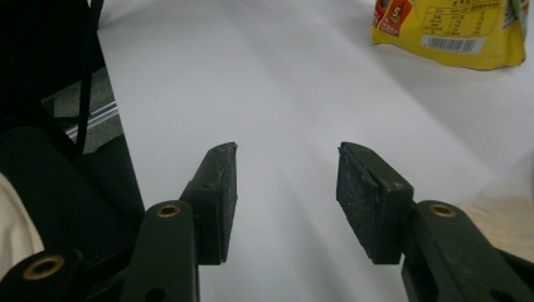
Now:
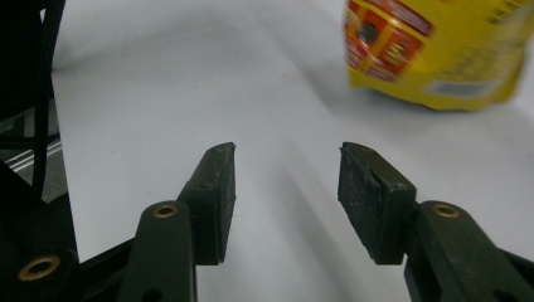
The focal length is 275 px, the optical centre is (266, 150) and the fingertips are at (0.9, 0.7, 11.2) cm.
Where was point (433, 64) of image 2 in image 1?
[417, 21]
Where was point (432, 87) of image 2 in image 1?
[424, 41]
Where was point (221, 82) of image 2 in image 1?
[246, 37]
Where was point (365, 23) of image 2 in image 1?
out of view
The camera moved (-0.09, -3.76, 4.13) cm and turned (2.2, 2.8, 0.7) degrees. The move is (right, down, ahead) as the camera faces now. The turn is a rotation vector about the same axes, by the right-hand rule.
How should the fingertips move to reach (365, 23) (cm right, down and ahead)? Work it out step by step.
In image 1: out of view, so can't triangulate
Depth ~ 13.9 cm
Right of the camera = (x - centre x) * depth / focal length = (365 - 266) * 13.9 / 275 = 5.0 cm
Down from the camera = (y - centre y) * depth / focal length = (23 - 150) * 13.9 / 275 = -6.4 cm
Offset = (right, down, depth) - fingertips = (5.0, -6.4, 13.9) - (0.9, 0.7, 11.2) = (4.1, -7.1, 2.7) cm
Between the fingers? no
